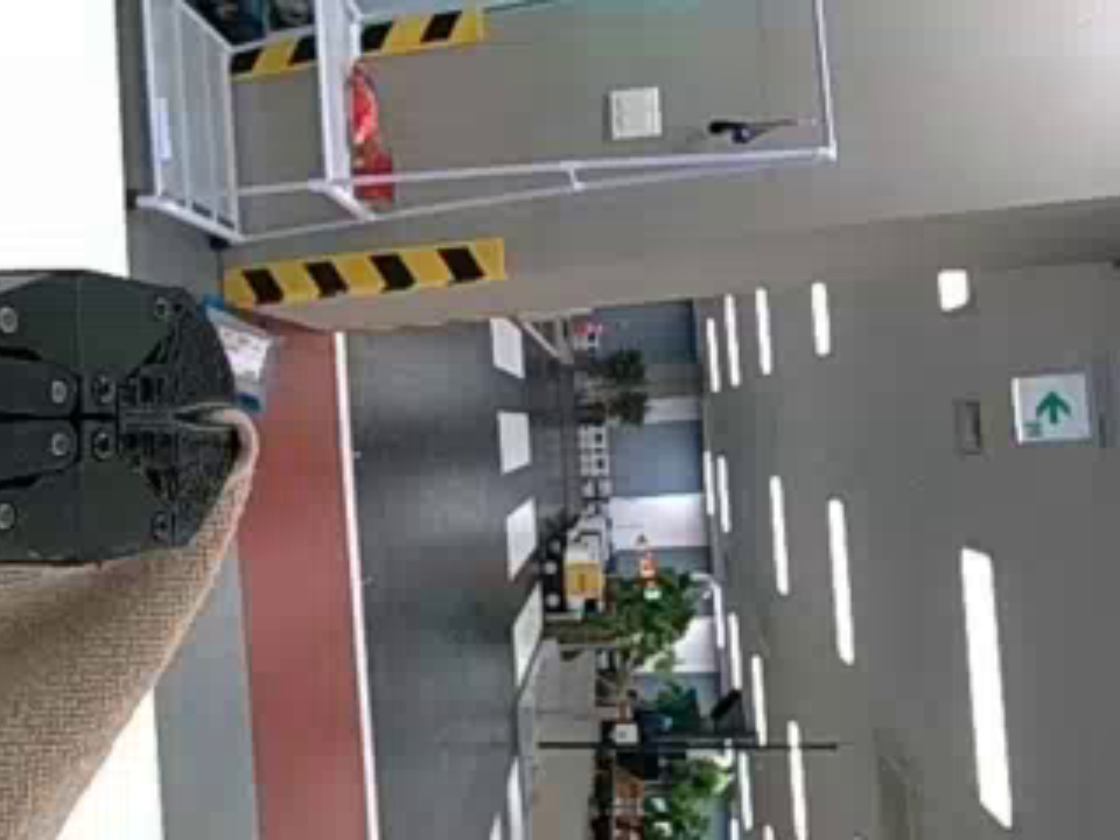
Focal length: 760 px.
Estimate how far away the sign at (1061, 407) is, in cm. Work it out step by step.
Real size ≈ 23.2 cm
Edge pixels: (1017, 412), (1090, 405)
Size in pixels = sqrt((1090 - 1017)^2 + (412 - 405)^2) = 73 px
Distance = focal length * real size / size in pixels = 760 * 23.2 / 73 = 241.5 cm
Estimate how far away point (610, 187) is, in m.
1.782
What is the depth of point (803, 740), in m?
7.957
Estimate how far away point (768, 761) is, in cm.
961.8
